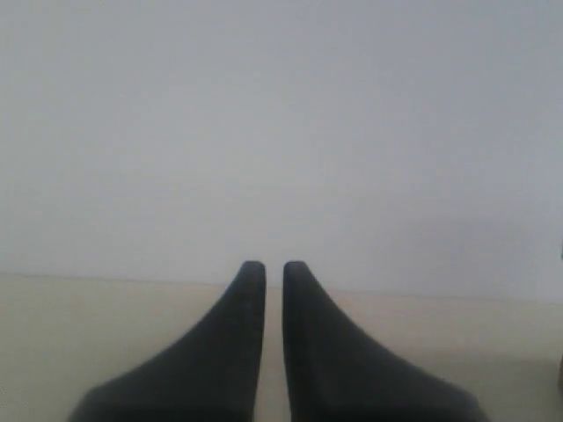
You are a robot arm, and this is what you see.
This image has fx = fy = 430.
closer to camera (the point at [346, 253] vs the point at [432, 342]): the point at [432, 342]
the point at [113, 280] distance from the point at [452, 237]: 0.55 metres
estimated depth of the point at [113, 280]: 0.70 metres
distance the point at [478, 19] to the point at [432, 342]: 0.44 metres
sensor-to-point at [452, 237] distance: 0.71 metres
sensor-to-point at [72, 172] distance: 0.66 metres
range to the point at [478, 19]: 0.59 metres
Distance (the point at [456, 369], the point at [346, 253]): 0.24 metres
